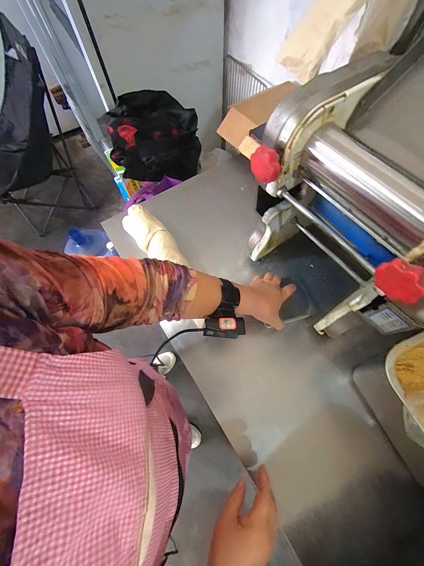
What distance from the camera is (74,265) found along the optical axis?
0.244 m

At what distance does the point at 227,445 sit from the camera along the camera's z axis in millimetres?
1053

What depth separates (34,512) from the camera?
0.490 ft

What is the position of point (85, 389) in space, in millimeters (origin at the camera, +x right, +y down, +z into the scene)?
(-115, 97, 207)

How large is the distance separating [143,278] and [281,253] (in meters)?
0.409

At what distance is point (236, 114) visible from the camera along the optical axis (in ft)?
2.291

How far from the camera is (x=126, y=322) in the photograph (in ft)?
1.007

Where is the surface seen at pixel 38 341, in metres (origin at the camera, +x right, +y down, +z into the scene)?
(-0.135, 0.045, 0.178)

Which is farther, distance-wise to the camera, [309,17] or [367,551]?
[367,551]

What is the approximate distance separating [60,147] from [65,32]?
1.122m

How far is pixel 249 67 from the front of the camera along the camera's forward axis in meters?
0.960

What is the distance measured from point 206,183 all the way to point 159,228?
255 millimetres

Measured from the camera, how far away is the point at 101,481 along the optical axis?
0.183 metres

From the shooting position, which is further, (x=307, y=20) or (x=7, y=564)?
(x=307, y=20)

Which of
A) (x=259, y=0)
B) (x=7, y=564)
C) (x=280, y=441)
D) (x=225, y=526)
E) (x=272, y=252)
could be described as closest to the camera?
(x=7, y=564)

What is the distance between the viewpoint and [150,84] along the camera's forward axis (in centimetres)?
115.5

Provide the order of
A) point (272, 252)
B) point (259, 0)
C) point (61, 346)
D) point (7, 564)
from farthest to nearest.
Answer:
point (259, 0) > point (272, 252) > point (61, 346) > point (7, 564)

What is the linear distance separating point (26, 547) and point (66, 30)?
1.700 metres

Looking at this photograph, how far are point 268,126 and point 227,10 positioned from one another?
1.081 meters

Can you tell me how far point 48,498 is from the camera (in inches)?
6.22

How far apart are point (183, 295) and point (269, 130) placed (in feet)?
0.829

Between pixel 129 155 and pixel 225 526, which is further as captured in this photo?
pixel 129 155

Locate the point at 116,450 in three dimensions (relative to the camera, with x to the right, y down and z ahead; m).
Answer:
(-0.089, 0.155, 0.211)
